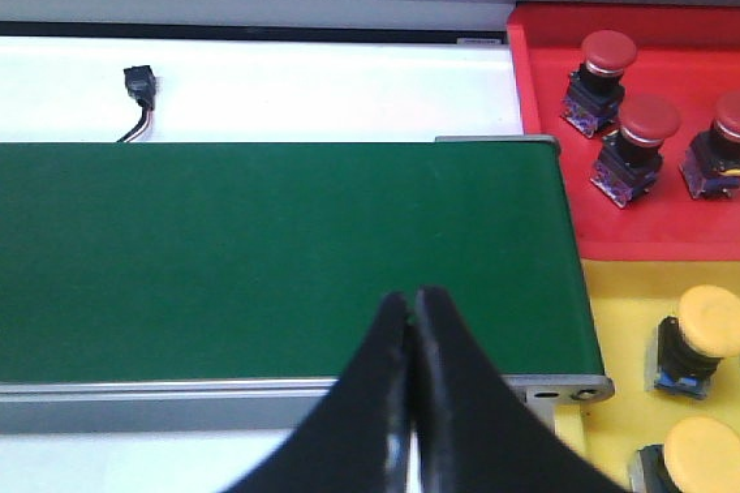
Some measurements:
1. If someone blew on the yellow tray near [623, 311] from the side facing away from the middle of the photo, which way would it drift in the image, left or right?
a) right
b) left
b)
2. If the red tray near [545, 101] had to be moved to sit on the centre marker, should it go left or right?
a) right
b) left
b)
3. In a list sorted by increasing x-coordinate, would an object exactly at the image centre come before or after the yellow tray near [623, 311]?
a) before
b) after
a)
